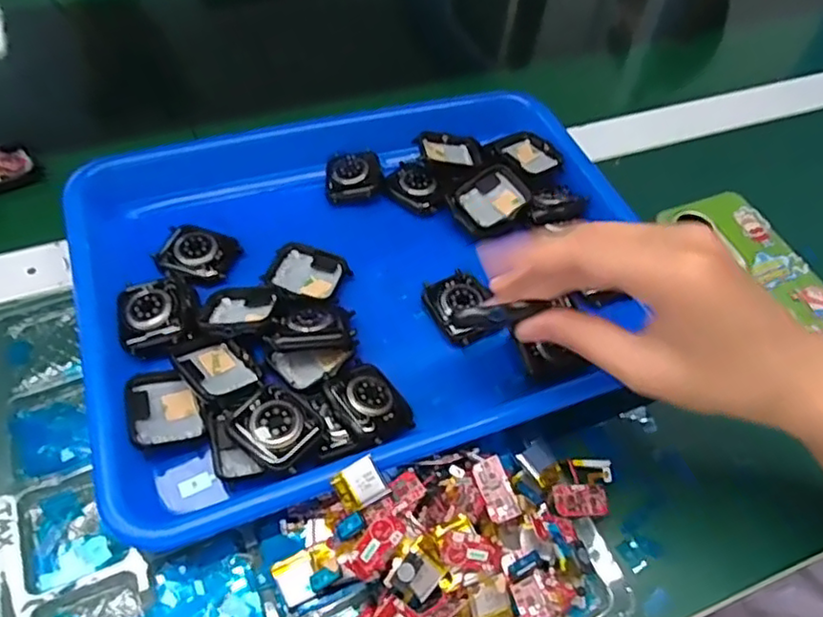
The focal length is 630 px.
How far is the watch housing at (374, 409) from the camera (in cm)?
31.8
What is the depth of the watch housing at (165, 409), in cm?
31.2
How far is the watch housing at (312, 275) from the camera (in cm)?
36.4
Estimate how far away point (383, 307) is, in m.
0.360
